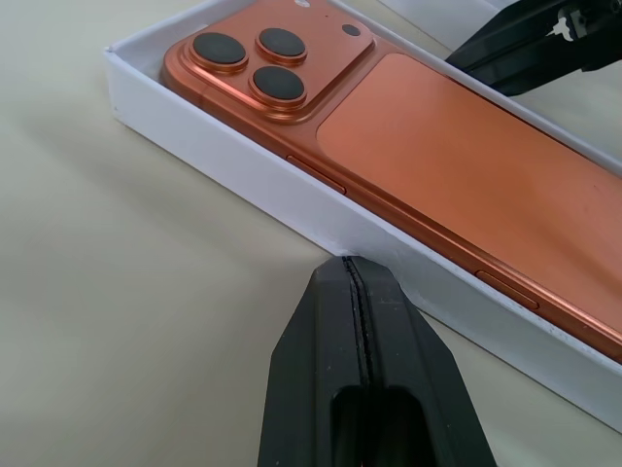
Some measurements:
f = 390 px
> distance from camera to the surface at <594, 278>? A rough figure will do.
9 centimetres
> Estimate depth: the surface at <347, 305>. A rough figure will do.
7 centimetres
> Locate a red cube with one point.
This photo doesn't show any red cube.
